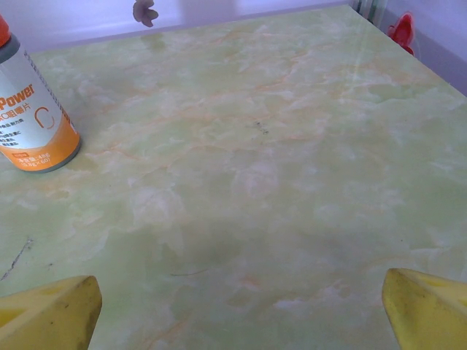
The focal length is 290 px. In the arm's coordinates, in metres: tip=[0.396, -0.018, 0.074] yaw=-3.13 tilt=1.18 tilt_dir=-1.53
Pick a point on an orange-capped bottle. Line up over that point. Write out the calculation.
Orange-capped bottle: pixel (29, 109)
Going straight down, the gripper lands at: (248, 336)
Gap right in the image ≈ -0.139 m
Gap up in the image ≈ 0.124 m
Image right, in the arm's axes = (cos(yaw), sin(yaw)) = (cos(-3.13), sin(-3.13)) = (-1.000, -0.012)
Image up, in the arm's axes = (-sin(yaw), cos(yaw)) = (0.012, -1.000)
Move = gap right × image right + gap up × image up = -0.139 × (-1.000, -0.012) + 0.124 × (0.012, -1.000) = (0.140, -0.122) m
New position = tip + move = (0.396, -0.018) + (0.140, -0.122) = (0.536, -0.140) m
Distance to move = √(0.140² + (-0.122)²) = 0.186 m
Already lined up (within 0.02 m)? 0.186 ≥ 0.02, so no
